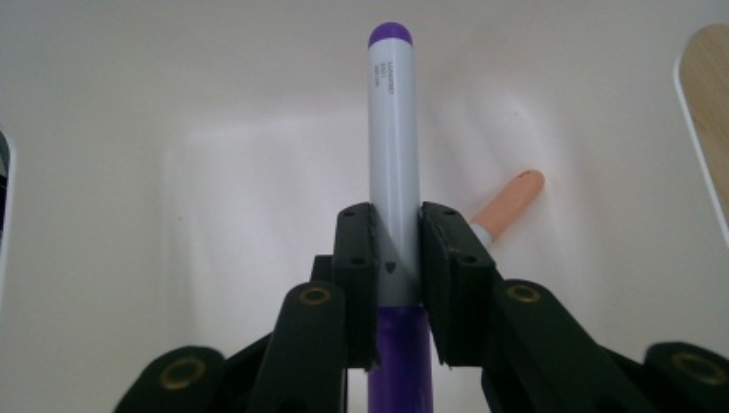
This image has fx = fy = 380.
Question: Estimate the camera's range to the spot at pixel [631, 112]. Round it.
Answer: approximately 16 cm

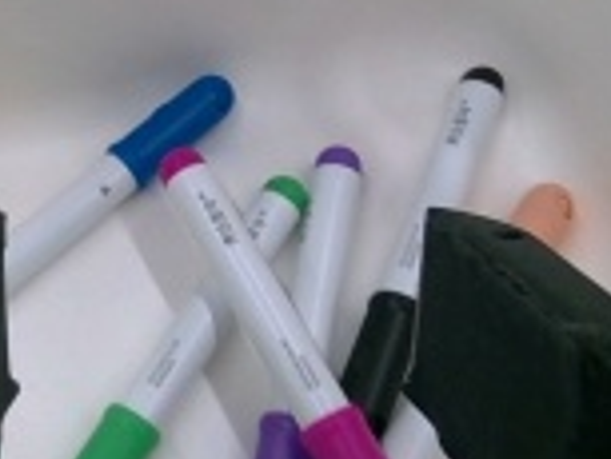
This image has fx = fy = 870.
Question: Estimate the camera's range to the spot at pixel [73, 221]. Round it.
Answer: approximately 26 cm

